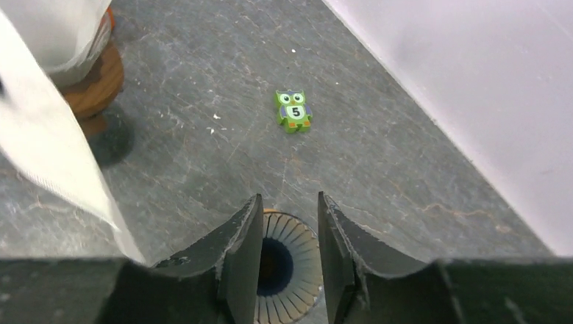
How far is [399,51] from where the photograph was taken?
24.44 inches

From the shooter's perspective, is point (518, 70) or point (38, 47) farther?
point (518, 70)

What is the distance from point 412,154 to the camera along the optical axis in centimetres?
56.7

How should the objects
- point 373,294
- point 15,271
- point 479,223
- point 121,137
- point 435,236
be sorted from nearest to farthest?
1. point 15,271
2. point 373,294
3. point 121,137
4. point 435,236
5. point 479,223

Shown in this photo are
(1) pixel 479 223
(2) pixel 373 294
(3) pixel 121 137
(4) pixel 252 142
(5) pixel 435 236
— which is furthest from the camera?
(1) pixel 479 223

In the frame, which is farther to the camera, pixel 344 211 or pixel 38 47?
pixel 344 211

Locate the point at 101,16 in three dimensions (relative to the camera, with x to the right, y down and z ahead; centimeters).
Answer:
(-14.2, -11.2, 24.6)

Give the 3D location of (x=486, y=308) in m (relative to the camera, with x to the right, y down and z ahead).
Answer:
(0.019, 0.014, 0.030)

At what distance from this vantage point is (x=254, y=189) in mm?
451

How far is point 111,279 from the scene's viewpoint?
0.115ft

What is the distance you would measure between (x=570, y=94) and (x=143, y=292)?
2.041ft

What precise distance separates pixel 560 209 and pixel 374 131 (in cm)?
36.6

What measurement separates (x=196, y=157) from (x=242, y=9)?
0.303 meters

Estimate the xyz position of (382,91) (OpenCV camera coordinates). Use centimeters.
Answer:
(18.4, -13.5, 60.5)

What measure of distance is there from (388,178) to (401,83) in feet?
0.720

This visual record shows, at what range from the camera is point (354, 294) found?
7.1cm

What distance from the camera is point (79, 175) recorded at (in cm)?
13.4

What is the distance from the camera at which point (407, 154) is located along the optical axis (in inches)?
22.18

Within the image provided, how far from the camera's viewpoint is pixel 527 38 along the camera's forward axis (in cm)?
46.6

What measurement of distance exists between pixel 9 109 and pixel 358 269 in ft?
0.526

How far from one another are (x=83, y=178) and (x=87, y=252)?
0.287 metres

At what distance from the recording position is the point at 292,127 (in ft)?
1.611

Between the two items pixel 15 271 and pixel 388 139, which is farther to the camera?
pixel 388 139
